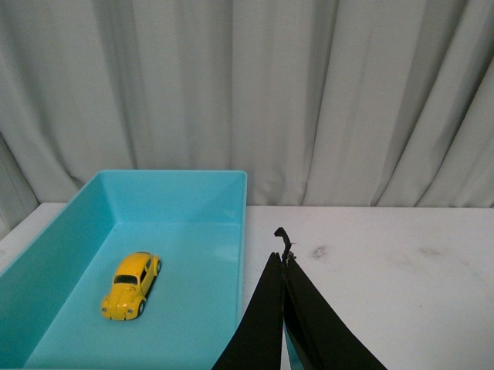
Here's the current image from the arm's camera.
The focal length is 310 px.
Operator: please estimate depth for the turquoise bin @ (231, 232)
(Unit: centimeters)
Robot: 51.9 centimeters
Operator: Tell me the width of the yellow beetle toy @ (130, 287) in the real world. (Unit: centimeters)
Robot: 4.6 centimeters
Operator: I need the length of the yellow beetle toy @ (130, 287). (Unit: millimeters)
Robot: 88 millimeters
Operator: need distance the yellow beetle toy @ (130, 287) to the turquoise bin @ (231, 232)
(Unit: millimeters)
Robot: 195 millimeters
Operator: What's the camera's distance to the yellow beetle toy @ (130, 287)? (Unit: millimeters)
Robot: 366 millimeters
